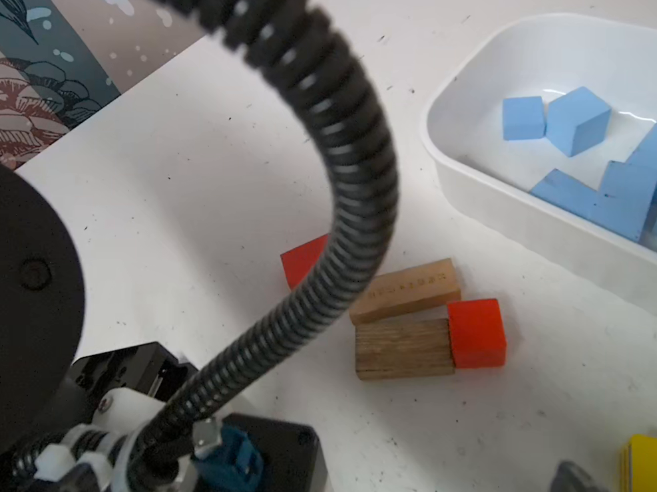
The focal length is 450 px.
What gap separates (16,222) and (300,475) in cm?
9.5

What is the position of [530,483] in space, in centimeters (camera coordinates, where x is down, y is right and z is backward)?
(11.6, 10.6, -24.0)

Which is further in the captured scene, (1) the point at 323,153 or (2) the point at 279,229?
(2) the point at 279,229

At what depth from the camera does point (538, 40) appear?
347 millimetres

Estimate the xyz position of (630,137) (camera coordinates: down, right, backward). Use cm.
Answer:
(-7.5, 22.4, -33.3)

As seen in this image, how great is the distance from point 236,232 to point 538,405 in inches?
10.14

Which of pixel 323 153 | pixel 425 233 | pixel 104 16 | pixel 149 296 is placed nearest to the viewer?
pixel 323 153

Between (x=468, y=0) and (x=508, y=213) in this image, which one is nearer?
(x=508, y=213)

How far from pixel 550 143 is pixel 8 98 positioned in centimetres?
63.7

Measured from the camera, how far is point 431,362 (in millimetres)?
273

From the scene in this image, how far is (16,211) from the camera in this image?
0.092 meters

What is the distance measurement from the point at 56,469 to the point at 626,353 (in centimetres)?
28.1

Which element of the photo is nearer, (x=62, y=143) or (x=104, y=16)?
(x=62, y=143)

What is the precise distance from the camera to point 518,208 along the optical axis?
0.878 ft

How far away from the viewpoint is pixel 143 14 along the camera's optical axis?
618 mm

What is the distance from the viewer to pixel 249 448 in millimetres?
132

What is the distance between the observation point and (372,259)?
6.5 centimetres

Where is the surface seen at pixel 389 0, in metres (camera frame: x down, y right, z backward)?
(-0.272, 0.072, -0.524)

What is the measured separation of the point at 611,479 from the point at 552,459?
27 mm

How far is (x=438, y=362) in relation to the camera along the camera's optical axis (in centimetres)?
27.1

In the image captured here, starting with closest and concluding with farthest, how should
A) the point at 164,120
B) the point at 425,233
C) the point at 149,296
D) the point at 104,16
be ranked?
the point at 425,233, the point at 149,296, the point at 164,120, the point at 104,16

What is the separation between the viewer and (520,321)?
0.287 meters

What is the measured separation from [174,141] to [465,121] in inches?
12.04
